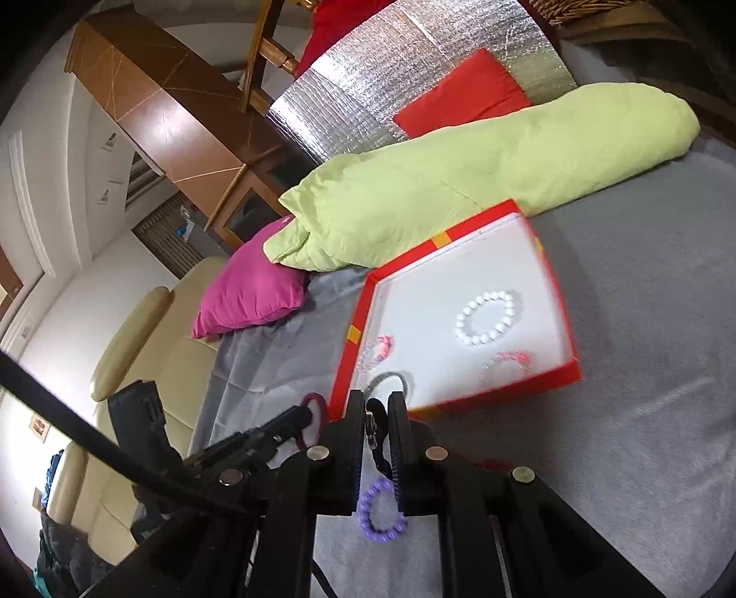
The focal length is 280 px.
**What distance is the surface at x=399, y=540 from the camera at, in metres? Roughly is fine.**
around 0.18 m

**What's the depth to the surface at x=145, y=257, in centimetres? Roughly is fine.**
around 328 cm

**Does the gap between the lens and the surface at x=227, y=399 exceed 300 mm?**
yes

